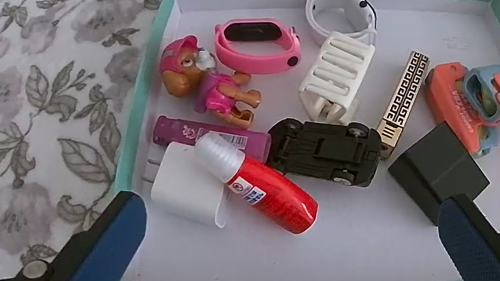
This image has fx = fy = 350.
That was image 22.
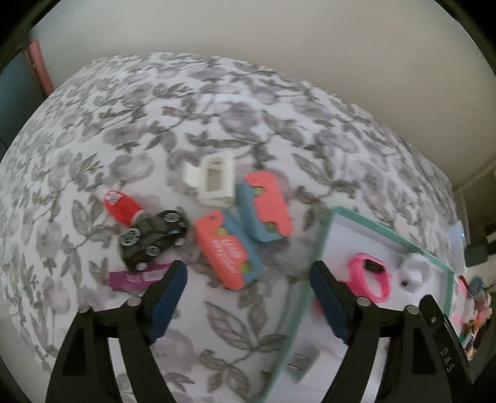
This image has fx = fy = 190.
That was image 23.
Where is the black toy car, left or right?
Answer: left
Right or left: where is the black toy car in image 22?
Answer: right
